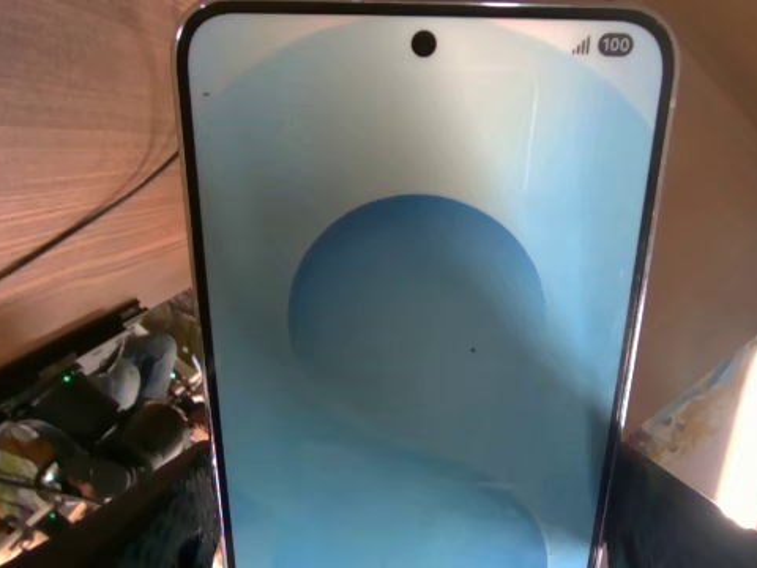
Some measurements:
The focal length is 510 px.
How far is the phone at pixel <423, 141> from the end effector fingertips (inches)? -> 2.3 inches
